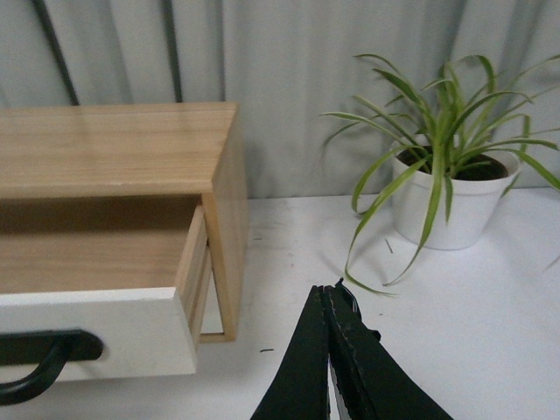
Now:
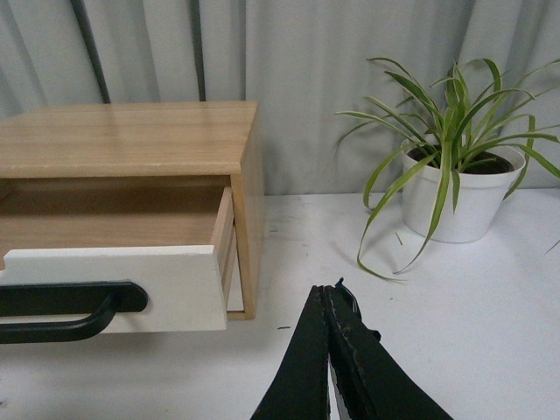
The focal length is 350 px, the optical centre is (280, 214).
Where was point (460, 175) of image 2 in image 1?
[453, 181]
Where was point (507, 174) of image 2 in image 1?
[501, 180]
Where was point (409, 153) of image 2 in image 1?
[399, 156]
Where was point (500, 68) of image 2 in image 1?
[495, 67]
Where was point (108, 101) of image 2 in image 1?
[75, 102]
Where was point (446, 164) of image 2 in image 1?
[438, 170]
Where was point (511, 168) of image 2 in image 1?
[505, 172]
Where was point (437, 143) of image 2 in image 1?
[428, 144]
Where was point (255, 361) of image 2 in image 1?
[235, 390]
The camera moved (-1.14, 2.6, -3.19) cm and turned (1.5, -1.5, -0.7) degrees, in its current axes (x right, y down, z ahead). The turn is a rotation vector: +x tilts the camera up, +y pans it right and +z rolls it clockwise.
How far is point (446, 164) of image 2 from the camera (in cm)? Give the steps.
In image 1: (438, 170)
Lens distortion: small
Corrected for the turn = (438, 170) rotated by (-1.5, 1.5, 0.7) degrees = (449, 181)
Shift in y = 181 - 164 = 17 px
Pixels from centre = 181 - 214 = -33 px
Depth = (focal length · move down - pixels from centre · move ahead) / shift = (350 · 2.6 - (-33) · (-3.19)) / 17 = (910 - 105.27) / 17 = 804.73 / 17 = 47.3 cm
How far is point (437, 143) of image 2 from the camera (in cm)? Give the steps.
In image 1: (428, 144)
Lens distortion: small
Corrected for the turn = (428, 144) rotated by (-1.5, 1.5, 0.7) degrees = (439, 155)
Shift in y = 155 - 143 = 12 px
Pixels from centre = 155 - 214 = -59 px
Depth = (focal length · move down - pixels from centre · move ahead) / shift = (350 · 2.6 - (-59) · (-3.19)) / 12 = (910 - 188.21) / 12 = 721.79 / 12 = 60.1 cm
